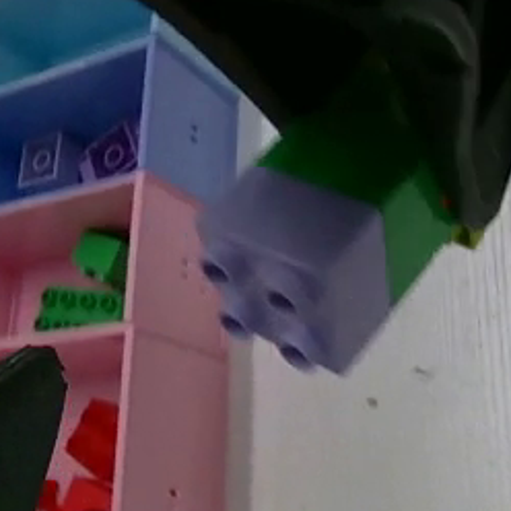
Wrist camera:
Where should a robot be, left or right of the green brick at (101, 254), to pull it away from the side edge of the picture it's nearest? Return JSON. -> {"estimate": "right"}
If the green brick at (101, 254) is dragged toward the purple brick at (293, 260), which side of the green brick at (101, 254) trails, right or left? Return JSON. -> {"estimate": "left"}
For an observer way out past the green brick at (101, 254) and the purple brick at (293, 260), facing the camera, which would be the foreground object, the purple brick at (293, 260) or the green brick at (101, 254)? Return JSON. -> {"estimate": "the green brick"}
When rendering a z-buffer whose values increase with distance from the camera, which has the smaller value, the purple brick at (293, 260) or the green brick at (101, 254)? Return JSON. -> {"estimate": "the purple brick"}
